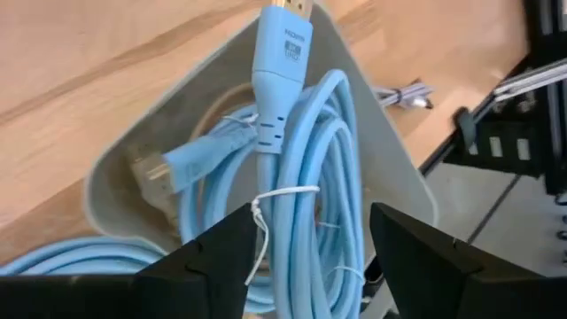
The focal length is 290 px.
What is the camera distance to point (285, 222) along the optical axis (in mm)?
95

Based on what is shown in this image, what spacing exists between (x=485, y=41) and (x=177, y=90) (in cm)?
39.1

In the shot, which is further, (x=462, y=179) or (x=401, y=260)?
(x=462, y=179)

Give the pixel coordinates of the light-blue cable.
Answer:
(305, 221)

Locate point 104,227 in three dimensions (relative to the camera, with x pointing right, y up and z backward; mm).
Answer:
(-112, -40, -175)

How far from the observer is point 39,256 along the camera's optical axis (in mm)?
155

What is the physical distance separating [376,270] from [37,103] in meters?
0.24

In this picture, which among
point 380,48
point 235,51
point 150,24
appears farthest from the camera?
point 380,48

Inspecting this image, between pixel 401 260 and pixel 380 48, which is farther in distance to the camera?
pixel 380 48

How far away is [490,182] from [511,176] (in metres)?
0.37

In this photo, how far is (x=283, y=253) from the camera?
97 millimetres

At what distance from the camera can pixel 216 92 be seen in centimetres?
20.0

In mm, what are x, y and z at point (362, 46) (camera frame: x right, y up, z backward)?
(71, 107, -263)

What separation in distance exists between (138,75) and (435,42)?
303 millimetres

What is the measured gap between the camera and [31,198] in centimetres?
15.5

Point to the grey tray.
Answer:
[389,151]

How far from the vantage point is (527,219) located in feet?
8.87

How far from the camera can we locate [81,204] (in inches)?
6.60

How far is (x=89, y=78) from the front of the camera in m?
0.16
